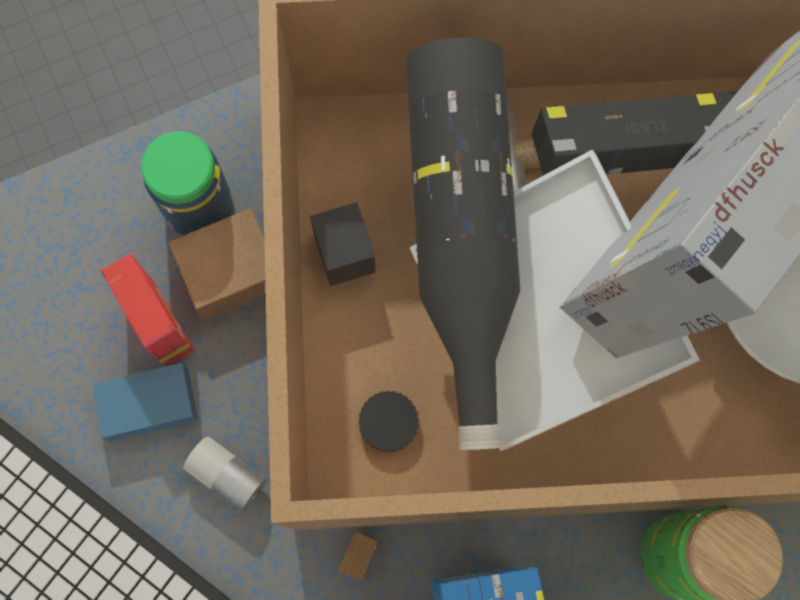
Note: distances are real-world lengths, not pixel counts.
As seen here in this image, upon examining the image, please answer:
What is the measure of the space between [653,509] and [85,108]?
4.788 feet

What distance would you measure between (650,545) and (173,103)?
1.414m

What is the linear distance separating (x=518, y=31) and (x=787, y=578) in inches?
19.76

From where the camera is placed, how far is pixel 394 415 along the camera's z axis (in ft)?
2.839

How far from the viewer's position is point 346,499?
2.288ft

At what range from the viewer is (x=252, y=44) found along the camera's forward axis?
198.7 centimetres

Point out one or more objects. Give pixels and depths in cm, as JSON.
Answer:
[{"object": "box", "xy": [147, 310], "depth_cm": 81.6}, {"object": "bottle", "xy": [465, 216], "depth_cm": 74.6}]

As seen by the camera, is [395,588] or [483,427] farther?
[395,588]

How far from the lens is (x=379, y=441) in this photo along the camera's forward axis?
33.85 inches

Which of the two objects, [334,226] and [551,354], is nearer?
[551,354]

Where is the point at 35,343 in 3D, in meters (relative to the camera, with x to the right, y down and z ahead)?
(-0.315, 0.038, 0.894)

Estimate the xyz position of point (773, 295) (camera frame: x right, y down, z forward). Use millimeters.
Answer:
(326, -4, 904)

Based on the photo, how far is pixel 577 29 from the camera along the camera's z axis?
85.4cm

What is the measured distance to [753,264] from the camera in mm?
580

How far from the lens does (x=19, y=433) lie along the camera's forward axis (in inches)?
34.19

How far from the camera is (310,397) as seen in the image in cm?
88.2

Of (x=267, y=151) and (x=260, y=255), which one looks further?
(x=260, y=255)

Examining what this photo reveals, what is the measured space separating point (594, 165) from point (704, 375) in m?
0.225
